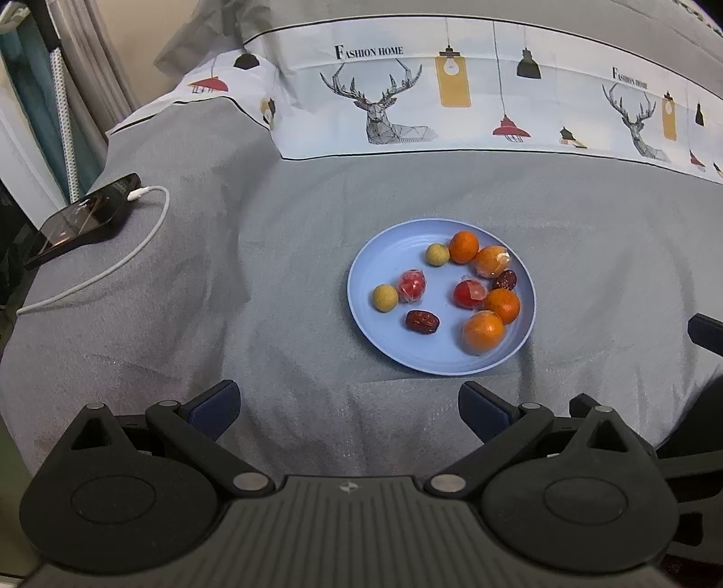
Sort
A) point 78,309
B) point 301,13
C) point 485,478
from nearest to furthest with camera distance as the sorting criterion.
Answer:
point 485,478 → point 78,309 → point 301,13

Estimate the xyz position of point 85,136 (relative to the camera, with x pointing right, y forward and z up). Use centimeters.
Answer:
(-64.4, 54.0, 39.6)

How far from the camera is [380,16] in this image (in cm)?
44.6

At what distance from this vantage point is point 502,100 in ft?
1.71

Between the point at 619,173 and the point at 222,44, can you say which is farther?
the point at 222,44

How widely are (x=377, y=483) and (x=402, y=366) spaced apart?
0.25 m

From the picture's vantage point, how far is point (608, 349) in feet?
0.92

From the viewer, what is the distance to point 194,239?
28.6 centimetres

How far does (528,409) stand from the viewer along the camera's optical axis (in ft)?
0.30

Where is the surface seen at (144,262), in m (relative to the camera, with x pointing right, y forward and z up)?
(-0.165, 0.229, 0.031)

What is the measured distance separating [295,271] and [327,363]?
0.13 metres

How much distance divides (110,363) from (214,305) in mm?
135

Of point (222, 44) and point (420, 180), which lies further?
point (222, 44)

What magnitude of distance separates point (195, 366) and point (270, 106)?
0.44 m

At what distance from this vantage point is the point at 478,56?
1.586 feet

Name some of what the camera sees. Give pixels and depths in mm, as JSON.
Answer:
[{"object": "blue plate", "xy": [389, 344], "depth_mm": 316}, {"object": "phone", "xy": [82, 217], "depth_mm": 231}, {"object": "grey bed", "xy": [271, 272], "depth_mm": 386}]

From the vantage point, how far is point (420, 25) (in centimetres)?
45.5

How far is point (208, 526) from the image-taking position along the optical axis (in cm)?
4.4
